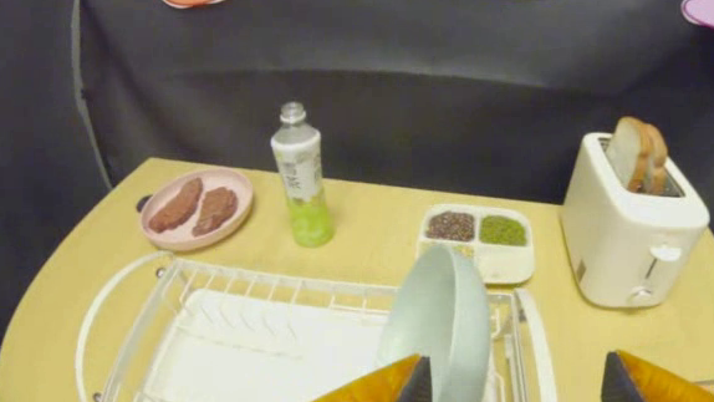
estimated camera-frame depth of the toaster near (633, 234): 33 cm.
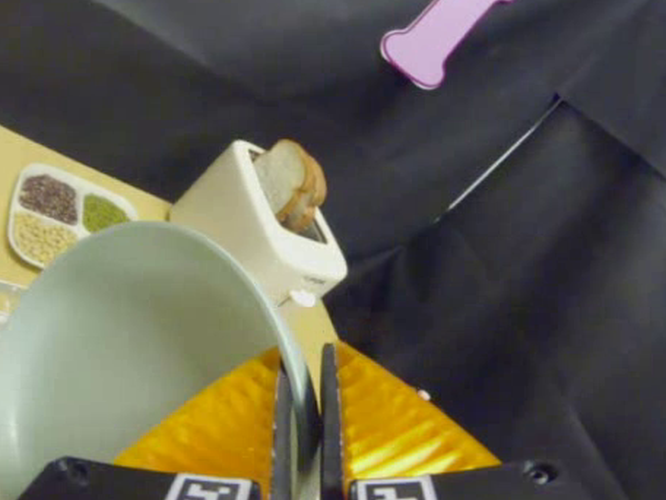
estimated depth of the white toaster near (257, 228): 46 cm.
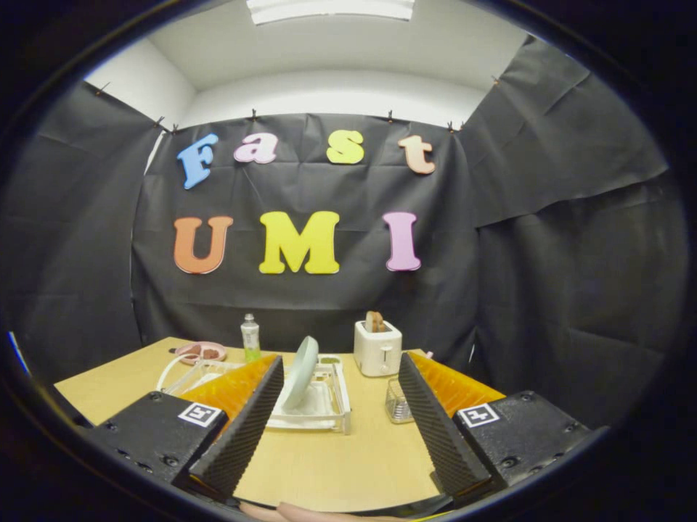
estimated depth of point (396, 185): 104 cm.
